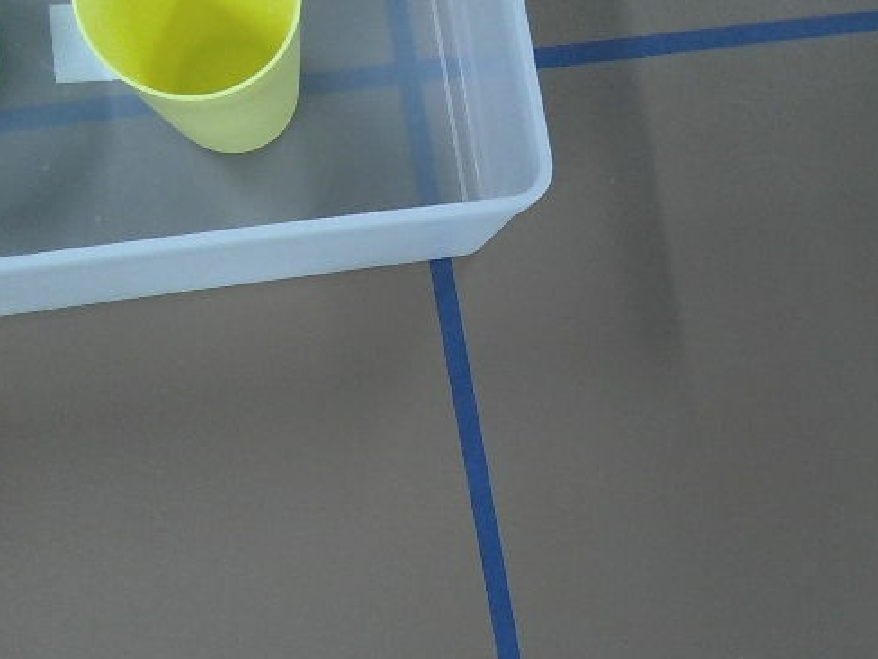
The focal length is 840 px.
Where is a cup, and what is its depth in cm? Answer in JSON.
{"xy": [209, 53], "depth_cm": 36.3}
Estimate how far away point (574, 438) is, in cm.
37.7
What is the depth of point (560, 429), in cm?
37.7
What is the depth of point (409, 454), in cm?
36.8
